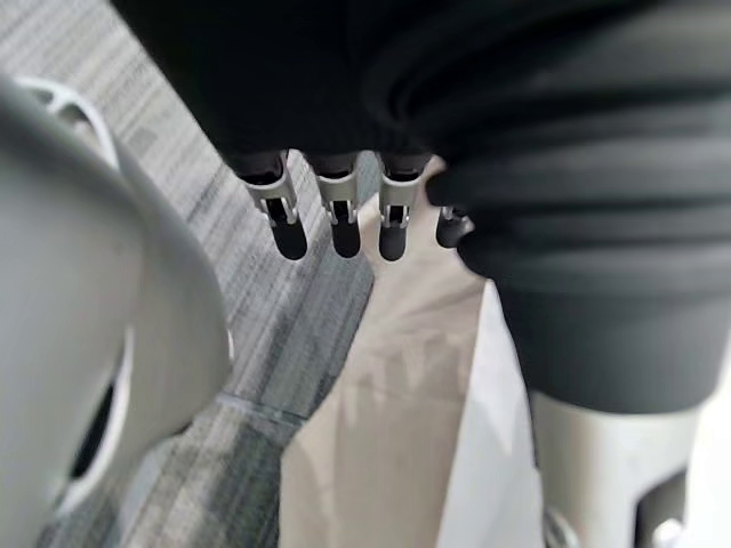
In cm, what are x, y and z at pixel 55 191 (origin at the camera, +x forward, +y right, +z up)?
(8.6, -8.0, 2.3)

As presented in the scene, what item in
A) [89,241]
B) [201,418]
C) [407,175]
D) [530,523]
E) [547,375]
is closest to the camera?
[547,375]

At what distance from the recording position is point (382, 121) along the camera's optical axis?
7.0 centimetres

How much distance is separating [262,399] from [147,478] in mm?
168

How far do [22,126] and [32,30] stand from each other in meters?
0.77

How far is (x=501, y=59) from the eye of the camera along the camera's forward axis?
0.157 ft

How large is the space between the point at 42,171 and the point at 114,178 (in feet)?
0.07

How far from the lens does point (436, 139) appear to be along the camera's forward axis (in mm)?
62

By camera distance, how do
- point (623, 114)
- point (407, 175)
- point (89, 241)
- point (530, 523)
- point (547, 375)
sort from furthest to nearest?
1. point (530, 523)
2. point (407, 175)
3. point (89, 241)
4. point (547, 375)
5. point (623, 114)

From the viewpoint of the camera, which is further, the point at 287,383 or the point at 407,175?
the point at 287,383

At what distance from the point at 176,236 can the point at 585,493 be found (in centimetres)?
15.5

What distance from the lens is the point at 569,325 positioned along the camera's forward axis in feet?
0.20

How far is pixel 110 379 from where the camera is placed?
4.36 inches

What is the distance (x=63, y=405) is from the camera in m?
0.10

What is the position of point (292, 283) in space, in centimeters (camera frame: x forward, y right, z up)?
(59.0, -14.1, 0.2)

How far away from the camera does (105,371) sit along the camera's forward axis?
0.11 m

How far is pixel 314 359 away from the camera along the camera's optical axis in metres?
0.57

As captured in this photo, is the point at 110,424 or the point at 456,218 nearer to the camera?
the point at 110,424

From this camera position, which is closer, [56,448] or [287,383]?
[56,448]

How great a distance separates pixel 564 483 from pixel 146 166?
2.234 feet

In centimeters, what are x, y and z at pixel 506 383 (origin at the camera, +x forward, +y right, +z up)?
(20.7, 7.9, -5.9)

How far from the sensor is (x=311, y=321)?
58.4 centimetres

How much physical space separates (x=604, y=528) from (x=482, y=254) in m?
0.06
